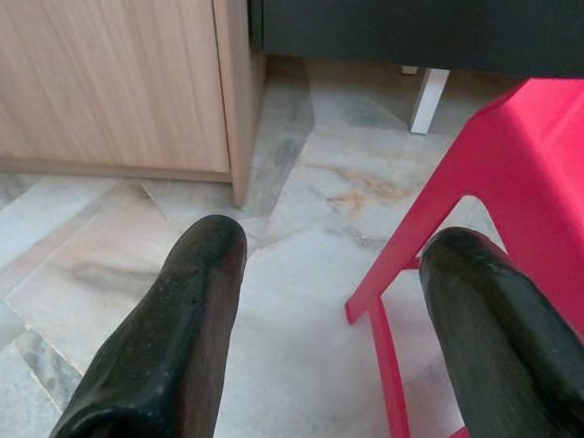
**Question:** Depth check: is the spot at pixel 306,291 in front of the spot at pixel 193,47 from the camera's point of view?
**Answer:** No.

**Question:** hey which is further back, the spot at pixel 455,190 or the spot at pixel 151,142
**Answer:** The spot at pixel 151,142, I'd say.

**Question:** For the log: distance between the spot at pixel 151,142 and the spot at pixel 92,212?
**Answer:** Best guess: 0.198 m.

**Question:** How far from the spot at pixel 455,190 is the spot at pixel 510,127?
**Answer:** Around 0.078 m, point to point.

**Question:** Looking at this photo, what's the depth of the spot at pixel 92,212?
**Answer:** It's 0.773 m away.

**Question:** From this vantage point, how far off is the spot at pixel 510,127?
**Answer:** About 0.293 m from the camera.

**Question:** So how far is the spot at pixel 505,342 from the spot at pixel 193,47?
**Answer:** Somewhere around 0.560 m.

